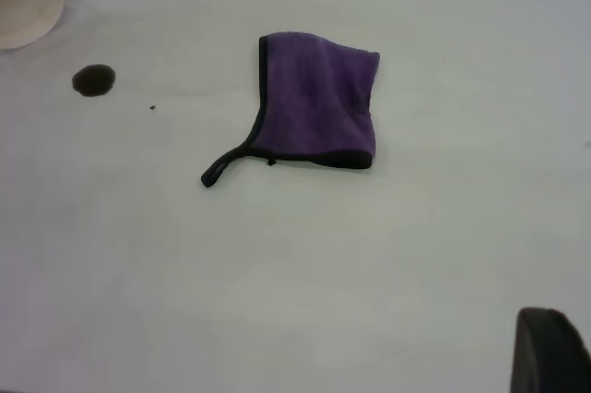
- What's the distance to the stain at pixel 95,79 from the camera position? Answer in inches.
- 23.1 inches
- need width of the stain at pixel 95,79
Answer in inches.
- 1.4 inches
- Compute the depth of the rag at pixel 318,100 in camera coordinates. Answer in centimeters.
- 56.9 centimeters
